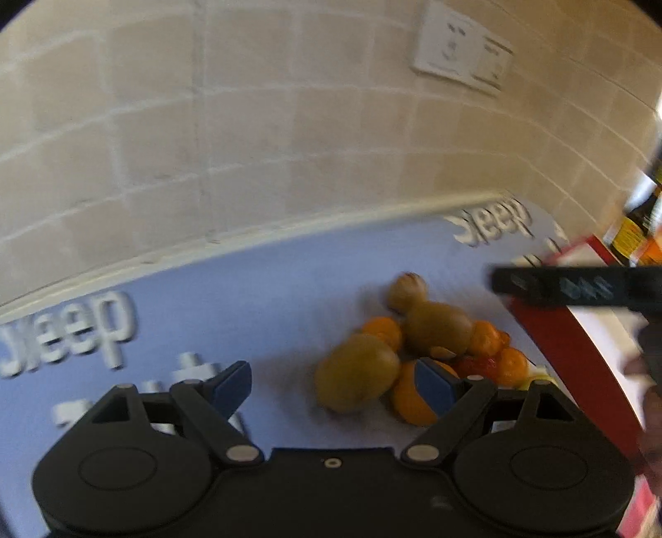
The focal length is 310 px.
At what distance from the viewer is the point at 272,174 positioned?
29.1 centimetres

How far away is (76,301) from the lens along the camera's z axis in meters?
0.225

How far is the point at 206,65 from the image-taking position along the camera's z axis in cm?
18.0

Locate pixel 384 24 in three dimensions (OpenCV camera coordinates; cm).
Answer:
(4.9, -24.5, 20.7)

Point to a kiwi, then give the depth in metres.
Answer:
(439, 327), 0.259 metres

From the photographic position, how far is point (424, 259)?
0.367m

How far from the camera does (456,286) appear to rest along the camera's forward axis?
35.0 centimetres

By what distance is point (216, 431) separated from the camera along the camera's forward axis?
66 mm

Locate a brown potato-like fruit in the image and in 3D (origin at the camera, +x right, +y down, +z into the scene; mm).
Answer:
(356, 373), at (18, 63, 214)

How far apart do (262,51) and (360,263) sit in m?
0.239

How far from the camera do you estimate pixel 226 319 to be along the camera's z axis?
267mm

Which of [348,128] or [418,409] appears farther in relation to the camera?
[348,128]

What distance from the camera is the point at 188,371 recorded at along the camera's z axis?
231 millimetres

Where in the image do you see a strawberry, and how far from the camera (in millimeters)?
(476, 366), 245 millimeters

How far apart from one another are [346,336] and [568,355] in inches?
9.95

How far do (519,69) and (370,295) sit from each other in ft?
1.313

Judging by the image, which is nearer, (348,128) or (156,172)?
(156,172)

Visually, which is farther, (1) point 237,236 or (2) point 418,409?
(1) point 237,236

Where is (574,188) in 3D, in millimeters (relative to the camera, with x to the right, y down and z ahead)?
(410, -163, 378)

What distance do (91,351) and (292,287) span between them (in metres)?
0.211
